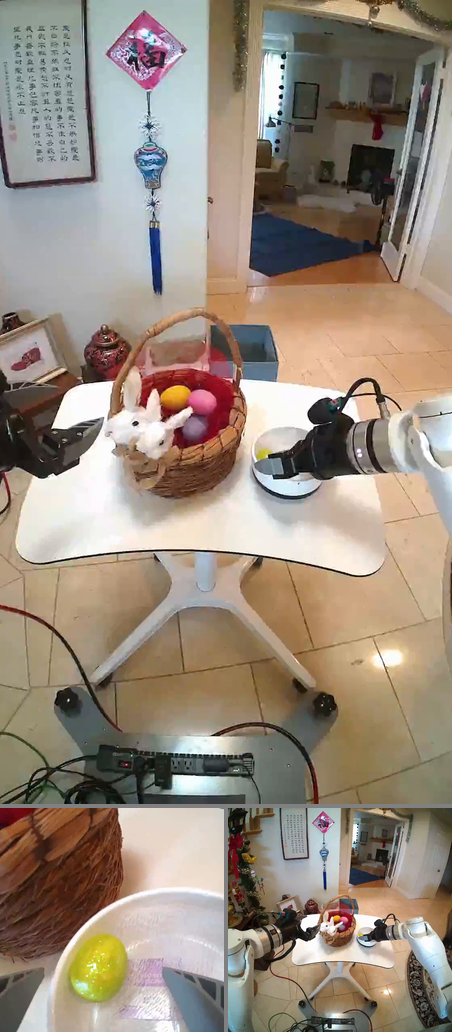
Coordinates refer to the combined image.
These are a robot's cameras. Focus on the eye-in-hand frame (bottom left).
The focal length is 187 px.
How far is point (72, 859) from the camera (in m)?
0.128
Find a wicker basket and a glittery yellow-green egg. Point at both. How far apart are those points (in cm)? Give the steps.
Wicker basket: pixel (30, 880), depth: about 11.7 cm
Glittery yellow-green egg: pixel (99, 968), depth: about 11.0 cm
Gap across the image: about 6.9 cm
Depth gap = 11.7 - 11.0 = 0.7 cm
Total distance = sqrt(gap across the image^2 + depth gap^2) = sqrt(6.9^2 + 0.7^2) = 6.9 cm
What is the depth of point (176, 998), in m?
0.096
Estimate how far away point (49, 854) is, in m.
0.109
